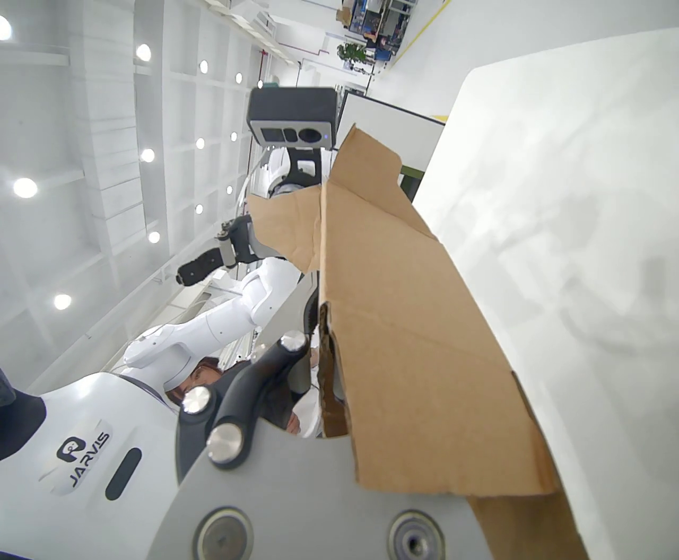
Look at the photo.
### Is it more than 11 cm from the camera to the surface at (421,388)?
no

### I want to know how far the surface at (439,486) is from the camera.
about 5.1 cm

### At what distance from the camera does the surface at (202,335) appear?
about 53.2 cm

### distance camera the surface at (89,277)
about 379.7 cm

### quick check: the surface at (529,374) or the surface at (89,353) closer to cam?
the surface at (529,374)

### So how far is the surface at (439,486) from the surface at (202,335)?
about 58.0 cm

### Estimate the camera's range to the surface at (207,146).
about 523.1 cm

